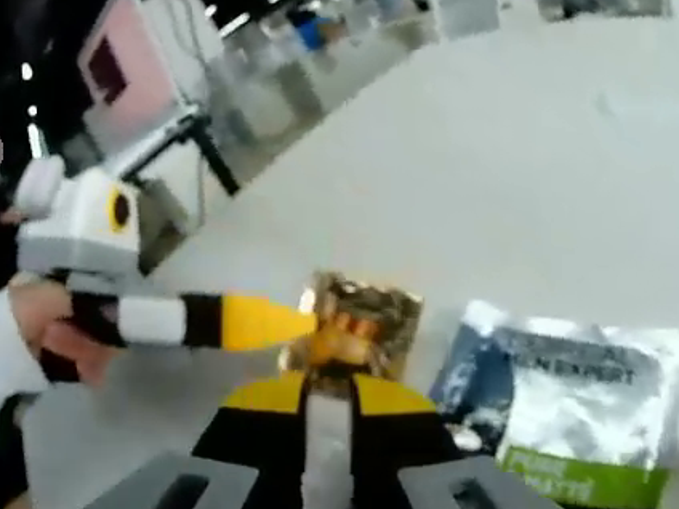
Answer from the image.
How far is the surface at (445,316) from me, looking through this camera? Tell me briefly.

I'd say 174 millimetres.

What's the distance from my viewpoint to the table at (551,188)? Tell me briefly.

I'd say 206 millimetres.

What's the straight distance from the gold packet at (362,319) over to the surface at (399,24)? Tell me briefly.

I'd say 2498 millimetres.

